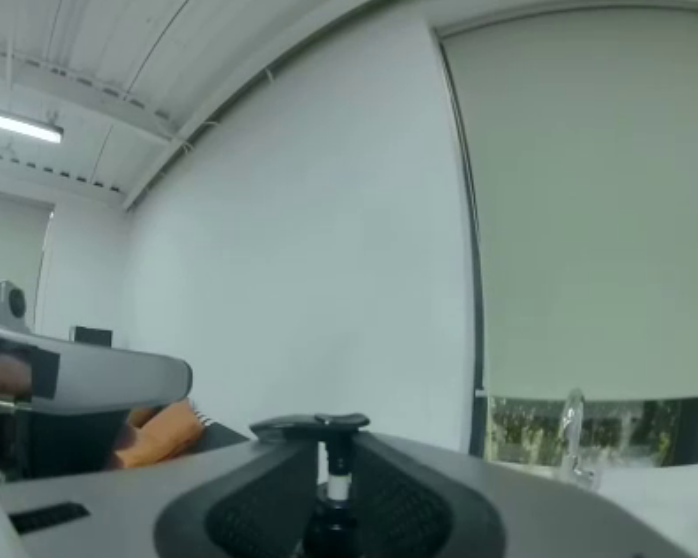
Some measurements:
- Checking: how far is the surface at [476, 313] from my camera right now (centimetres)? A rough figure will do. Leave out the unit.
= 77
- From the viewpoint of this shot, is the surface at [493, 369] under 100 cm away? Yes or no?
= Yes.
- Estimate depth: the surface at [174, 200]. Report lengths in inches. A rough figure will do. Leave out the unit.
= 79
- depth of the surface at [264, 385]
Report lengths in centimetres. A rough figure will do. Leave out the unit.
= 100
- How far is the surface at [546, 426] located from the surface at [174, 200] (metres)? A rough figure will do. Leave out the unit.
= 2.74
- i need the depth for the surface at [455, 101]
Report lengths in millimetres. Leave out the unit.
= 926
